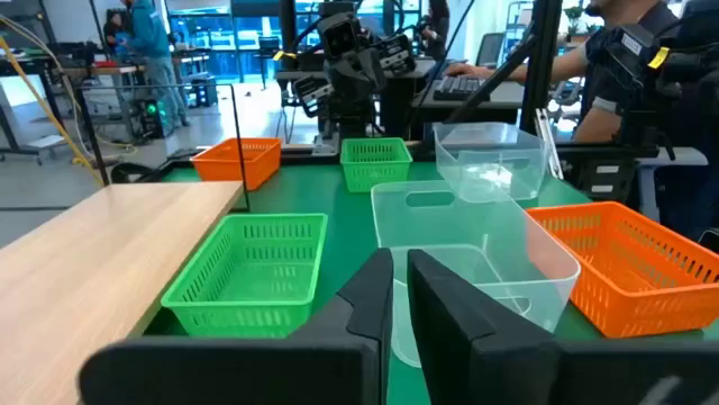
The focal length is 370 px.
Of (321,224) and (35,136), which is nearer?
(321,224)

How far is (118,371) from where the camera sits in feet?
0.116

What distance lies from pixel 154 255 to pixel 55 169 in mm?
4084

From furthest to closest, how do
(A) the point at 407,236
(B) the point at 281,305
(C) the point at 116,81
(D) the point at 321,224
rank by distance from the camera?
1. (C) the point at 116,81
2. (A) the point at 407,236
3. (D) the point at 321,224
4. (B) the point at 281,305

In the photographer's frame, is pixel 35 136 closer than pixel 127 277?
No

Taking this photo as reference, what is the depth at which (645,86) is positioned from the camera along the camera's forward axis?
662 mm

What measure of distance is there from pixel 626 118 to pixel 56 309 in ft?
3.131

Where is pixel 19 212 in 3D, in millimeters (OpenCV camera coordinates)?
(-2439, 43, 2560)

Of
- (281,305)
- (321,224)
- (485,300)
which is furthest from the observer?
(321,224)

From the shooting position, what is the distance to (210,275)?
34.1 centimetres

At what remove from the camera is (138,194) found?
47.9 cm

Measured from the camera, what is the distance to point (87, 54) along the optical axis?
142.72 inches

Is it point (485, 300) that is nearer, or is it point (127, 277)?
point (485, 300)

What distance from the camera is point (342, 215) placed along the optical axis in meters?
0.520

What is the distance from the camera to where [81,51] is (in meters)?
3.650

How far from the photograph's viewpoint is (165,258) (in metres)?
0.328

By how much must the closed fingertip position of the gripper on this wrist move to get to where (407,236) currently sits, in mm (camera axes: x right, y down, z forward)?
(43, 17, 322)

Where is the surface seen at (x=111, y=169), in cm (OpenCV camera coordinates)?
(-44.6, -6.5, 64.2)

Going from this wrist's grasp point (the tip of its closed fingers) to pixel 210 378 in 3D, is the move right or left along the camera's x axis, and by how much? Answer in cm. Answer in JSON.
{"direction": "left", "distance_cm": 2.5}

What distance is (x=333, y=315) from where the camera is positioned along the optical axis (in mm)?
67

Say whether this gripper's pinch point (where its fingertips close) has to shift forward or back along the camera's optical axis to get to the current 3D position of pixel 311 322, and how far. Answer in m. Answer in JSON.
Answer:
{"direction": "back", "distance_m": 0.045}

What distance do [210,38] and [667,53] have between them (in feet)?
14.006

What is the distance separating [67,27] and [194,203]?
16.128ft

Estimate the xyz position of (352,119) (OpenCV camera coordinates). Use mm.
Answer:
(-21, -174, 738)

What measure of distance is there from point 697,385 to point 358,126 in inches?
28.64

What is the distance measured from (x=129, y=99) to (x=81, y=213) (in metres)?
4.227

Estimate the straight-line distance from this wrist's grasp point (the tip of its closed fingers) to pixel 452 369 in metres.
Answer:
0.045
